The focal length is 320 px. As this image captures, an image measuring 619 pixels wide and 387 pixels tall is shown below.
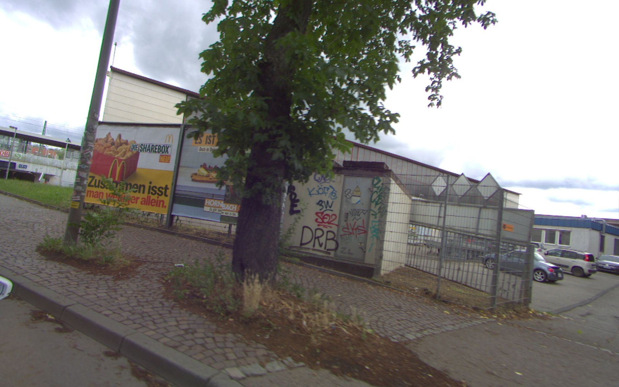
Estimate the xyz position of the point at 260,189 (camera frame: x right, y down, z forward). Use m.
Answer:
(-0.60, -0.15, 3.75)

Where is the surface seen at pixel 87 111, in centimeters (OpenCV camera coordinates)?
(-381, -148, 542)

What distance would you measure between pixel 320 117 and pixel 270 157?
83 cm

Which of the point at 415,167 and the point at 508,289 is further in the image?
the point at 415,167

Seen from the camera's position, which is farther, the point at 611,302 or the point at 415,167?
the point at 415,167

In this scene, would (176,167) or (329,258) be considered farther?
(176,167)

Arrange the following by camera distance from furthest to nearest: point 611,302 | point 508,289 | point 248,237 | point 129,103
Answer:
1. point 129,103
2. point 611,302
3. point 508,289
4. point 248,237

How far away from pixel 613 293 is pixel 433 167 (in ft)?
85.1

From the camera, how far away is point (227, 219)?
8546mm

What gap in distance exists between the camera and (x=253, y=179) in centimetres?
405

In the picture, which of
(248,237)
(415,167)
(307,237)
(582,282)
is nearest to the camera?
(248,237)

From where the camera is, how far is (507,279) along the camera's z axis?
6.49m

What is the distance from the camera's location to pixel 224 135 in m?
3.54

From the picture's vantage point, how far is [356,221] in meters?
8.02

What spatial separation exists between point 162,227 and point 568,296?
14.7 m

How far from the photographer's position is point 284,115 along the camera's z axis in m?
4.09

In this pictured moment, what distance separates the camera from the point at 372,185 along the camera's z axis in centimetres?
793

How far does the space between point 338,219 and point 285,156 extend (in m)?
4.24

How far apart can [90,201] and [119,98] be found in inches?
613

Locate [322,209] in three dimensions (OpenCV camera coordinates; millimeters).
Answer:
(299, 180, 8436)

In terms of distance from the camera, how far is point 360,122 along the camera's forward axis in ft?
13.0

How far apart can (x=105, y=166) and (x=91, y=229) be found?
19.7ft

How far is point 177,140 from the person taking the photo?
9611 mm
